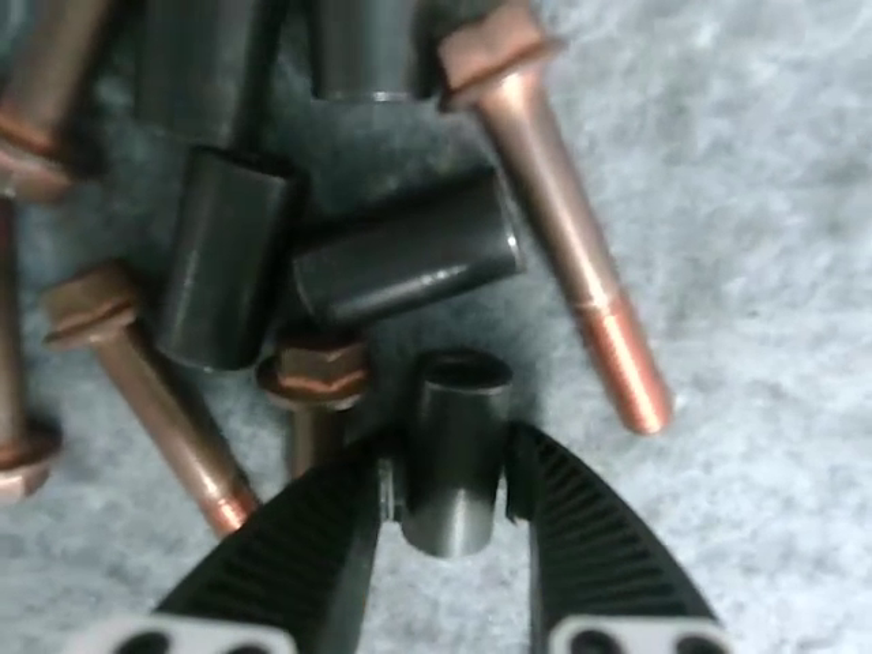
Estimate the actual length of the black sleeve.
4.2 cm
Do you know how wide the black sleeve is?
2.1 cm
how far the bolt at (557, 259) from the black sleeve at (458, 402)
3.3 cm
